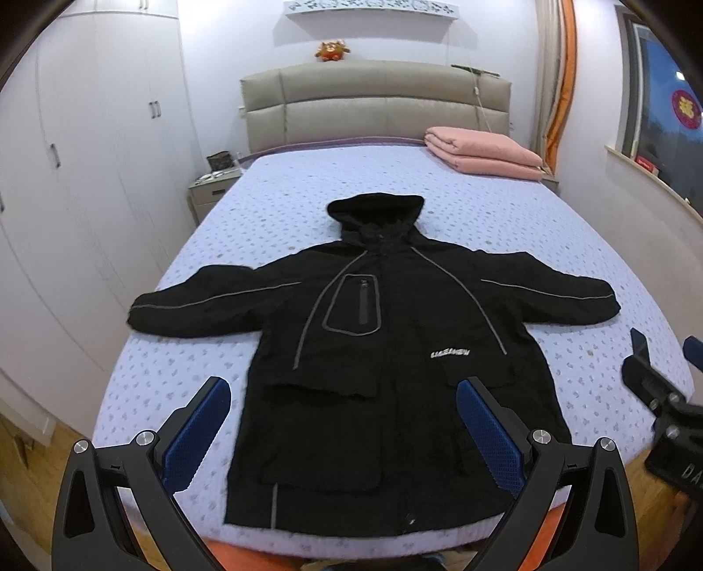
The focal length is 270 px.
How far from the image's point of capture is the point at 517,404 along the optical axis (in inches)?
14.23

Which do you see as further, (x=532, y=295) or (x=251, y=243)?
(x=251, y=243)

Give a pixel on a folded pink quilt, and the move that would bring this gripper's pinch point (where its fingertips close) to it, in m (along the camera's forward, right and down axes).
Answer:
[483, 154], offset (1.028, 0.719, -0.809)

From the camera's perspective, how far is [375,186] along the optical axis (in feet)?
3.45

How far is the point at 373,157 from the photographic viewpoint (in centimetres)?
136.9

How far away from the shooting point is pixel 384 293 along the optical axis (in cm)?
56.9

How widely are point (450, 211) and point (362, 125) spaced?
1059 millimetres

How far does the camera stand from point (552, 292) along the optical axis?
0.54m

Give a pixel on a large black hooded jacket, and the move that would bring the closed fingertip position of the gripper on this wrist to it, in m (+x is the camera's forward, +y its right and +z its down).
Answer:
(386, 352), offset (0.332, 0.068, 0.055)

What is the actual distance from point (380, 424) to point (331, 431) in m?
0.07

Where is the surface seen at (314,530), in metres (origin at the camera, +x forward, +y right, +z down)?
(0.262, -0.045, 0.306)

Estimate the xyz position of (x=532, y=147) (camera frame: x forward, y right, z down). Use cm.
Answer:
(164.0, 157.2, -130.5)

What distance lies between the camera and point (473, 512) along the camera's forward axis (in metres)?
0.26

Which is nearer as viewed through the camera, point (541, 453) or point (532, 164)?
point (541, 453)

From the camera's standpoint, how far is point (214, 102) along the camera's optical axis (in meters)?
1.50

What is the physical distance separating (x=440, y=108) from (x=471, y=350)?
1.73 m

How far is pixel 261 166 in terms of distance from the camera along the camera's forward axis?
138.7cm

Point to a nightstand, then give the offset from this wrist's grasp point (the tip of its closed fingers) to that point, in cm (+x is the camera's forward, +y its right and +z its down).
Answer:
[210, 189], offset (154.3, -99.7, -84.0)

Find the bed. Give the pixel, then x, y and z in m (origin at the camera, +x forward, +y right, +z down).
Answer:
(280,220), at (0.868, -0.226, -0.269)

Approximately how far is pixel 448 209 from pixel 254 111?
58.32 inches
